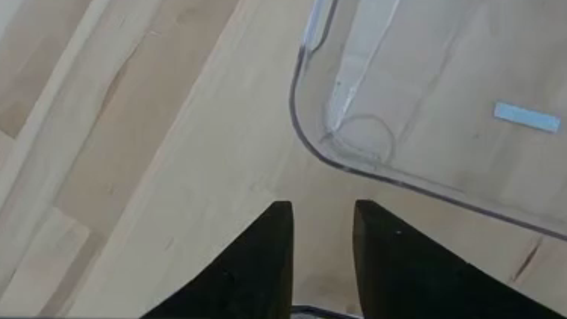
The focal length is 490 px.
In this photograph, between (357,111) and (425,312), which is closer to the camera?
(425,312)

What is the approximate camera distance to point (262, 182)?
32.1 centimetres

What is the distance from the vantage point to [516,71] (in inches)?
12.10

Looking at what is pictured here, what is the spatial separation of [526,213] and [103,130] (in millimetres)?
279

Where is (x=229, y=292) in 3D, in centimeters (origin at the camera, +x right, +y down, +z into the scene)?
(-0.7, 1.8, 6.6)

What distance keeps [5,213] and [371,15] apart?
283mm

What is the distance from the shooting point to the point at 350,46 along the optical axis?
12.49 inches

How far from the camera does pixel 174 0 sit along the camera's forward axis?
1.078ft

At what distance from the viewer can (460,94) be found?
0.31 metres

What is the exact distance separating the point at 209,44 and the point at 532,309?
0.29 metres

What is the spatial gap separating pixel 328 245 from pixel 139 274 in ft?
0.41

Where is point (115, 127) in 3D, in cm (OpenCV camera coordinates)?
(-11.4, -2.2, 33.0)

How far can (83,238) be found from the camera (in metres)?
0.33

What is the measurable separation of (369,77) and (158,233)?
173 mm

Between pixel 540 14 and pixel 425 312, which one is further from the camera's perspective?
pixel 540 14

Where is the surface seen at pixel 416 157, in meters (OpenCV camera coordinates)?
(0.084, -0.001, 0.312)

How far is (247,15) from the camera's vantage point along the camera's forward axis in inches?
12.74

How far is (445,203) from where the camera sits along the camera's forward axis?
0.31m

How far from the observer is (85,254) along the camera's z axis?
330mm

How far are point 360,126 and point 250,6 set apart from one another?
10.9cm
